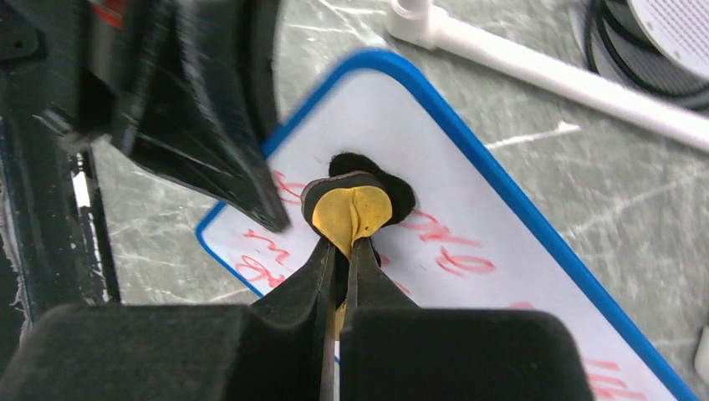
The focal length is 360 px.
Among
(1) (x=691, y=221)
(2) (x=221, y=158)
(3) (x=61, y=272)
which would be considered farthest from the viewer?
(1) (x=691, y=221)

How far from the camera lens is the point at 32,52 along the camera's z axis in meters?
0.302

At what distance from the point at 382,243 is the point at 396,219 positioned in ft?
0.083

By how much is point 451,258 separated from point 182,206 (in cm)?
25.2

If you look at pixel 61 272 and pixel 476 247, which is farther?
pixel 61 272

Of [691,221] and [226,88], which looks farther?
[691,221]

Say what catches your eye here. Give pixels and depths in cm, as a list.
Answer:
- yellow-backed black felt eraser [351,208]: 13.1 cm
- blue-rimmed white whiteboard [523,213]: 12.9 cm

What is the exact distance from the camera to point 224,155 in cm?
16.0

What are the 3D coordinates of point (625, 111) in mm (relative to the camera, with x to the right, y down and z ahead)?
(232, -77, 315)

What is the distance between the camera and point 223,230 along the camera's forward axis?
222mm

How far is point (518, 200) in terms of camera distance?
0.127 metres

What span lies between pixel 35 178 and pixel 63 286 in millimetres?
96

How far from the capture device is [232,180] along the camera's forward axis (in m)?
0.170

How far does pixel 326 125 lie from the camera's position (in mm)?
138

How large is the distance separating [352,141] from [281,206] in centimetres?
6.1

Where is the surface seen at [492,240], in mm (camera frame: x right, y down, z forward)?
(51, 16, 141)

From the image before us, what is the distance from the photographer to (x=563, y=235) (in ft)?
1.084

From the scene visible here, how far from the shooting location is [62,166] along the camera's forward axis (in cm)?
30.8
